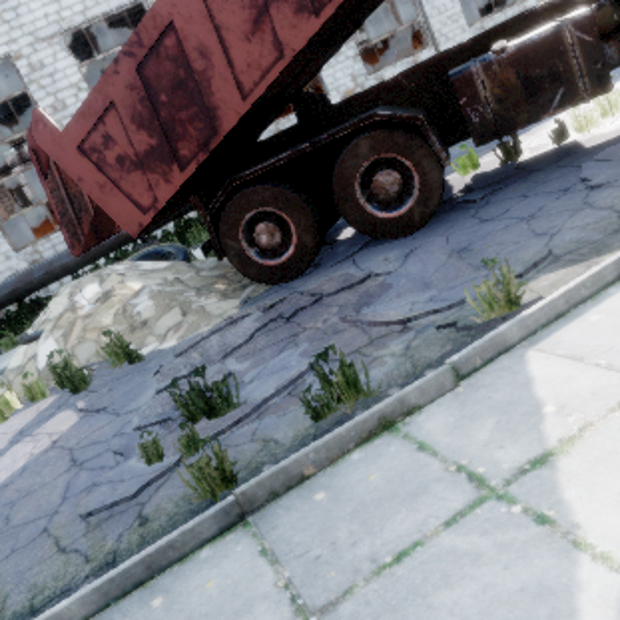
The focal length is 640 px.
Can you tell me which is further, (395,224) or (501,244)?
(395,224)

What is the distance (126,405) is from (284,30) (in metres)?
4.23

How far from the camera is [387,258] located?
23.3 feet

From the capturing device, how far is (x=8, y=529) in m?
4.86

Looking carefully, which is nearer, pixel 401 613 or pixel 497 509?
pixel 401 613

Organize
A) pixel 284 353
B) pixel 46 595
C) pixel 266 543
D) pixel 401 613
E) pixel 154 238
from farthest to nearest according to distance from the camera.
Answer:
1. pixel 154 238
2. pixel 284 353
3. pixel 46 595
4. pixel 266 543
5. pixel 401 613

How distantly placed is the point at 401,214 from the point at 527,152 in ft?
8.92

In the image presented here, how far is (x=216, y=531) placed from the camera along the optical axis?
348cm

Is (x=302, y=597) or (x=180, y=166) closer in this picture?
(x=302, y=597)

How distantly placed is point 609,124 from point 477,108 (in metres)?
2.75

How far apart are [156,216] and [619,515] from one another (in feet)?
22.1

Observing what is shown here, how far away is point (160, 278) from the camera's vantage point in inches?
376

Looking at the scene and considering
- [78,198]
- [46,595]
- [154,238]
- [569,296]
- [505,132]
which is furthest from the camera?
[154,238]

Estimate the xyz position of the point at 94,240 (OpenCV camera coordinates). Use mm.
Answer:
(-3003, -948, 8829)

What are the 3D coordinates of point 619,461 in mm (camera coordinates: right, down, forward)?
(1305, 649, 2716)

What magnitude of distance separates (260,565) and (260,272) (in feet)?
17.4

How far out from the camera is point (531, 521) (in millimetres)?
2608

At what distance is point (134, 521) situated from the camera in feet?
13.4

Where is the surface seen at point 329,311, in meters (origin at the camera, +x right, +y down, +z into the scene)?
(0.19, 0.04, 6.36)

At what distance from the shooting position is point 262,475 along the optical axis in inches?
142

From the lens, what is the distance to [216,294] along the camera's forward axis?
875 centimetres

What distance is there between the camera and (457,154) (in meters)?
11.4

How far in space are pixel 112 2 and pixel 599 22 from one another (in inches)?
683
